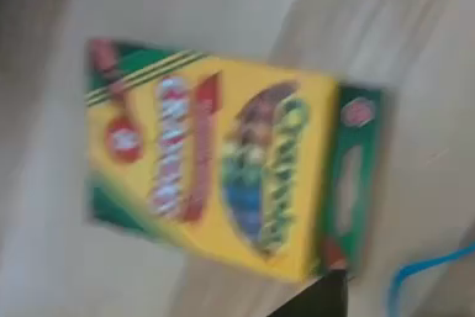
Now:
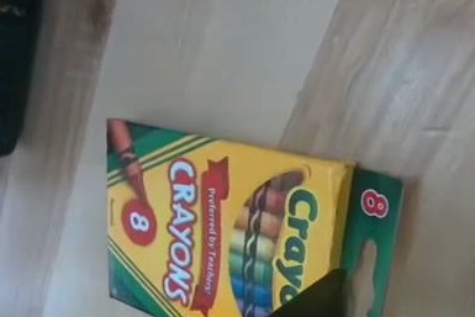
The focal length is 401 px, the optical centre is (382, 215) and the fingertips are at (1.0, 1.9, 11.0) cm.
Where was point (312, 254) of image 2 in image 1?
[303, 158]
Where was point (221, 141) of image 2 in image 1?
[212, 56]
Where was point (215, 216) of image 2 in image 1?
[205, 129]
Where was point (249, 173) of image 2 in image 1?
[241, 86]
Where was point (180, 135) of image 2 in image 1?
[170, 51]
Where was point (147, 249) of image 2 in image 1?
[133, 166]
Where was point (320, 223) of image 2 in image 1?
[310, 130]
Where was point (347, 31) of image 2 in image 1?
out of view
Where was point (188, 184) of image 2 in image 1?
[177, 100]
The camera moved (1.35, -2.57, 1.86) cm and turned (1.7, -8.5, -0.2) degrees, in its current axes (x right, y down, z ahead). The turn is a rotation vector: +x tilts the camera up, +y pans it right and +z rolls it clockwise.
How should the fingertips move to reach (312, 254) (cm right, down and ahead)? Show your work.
In image 1: (303, 158)
Lens distortion: small
With the camera's turn undone = (303, 158) rotated by (-1.7, 8.5, 0.2) degrees = (364, 171)
Shift in y = 171 - 254 = -83 px
Pixels from centre = 171 - 215 = -44 px
Depth = (focal length * move down - pixels from centre * move ahead) / shift = (401 * (-2.57) - (-44) * 1.86) / (-83) = (-1030.57 - (-81.84)) / (-83) = -948.73 / (-83) = 11.4 cm
Right of the camera = (x - centre x) * depth / focal length = (312 - 382) * 11.4 / 401 = -2.0 cm
Down from the camera = (y - centre y) * depth / focal length = (254 - 215) * 11.4 / 401 = 1.1 cm
Offset = (right, down, depth) - fingertips = (-2.0, 1.1, 11.4) - (1.0, 1.9, 11.0) = (-3.0, -0.8, 0.4) cm
Is that point where the fingertips would close? maybe
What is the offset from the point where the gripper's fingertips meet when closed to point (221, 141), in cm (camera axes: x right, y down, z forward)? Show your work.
In image 1: (212, 56)
Lens distortion: small
With the camera's turn undone = (212, 56) rotated by (-1.7, 8.5, 0.2) degrees = (280, 77)
Shift in y = 77 - 141 = -64 px
Pixels from centre = 77 - 215 = -138 px
Depth = (focal length * move down - pixels from centre * move ahead) / shift = (401 * (-2.57) - (-138) * 1.86) / (-64) = (-1030.57 - (-256.68)) / (-64) = -773.89 / (-64) = 12.1 cm
Right of the camera = (x - centre x) * depth / focal length = (221 - 382) * 12.1 / 401 = -4.9 cm
Down from the camera = (y - centre y) * depth / focal length = (141 - 215) * 12.1 / 401 = -2.2 cm
Offset = (right, down, depth) - fingertips = (-4.9, -2.2, 12.1) - (1.0, 1.9, 11.0) = (-5.9, -4.1, 1.1) cm
Is that point where the fingertips would close? no
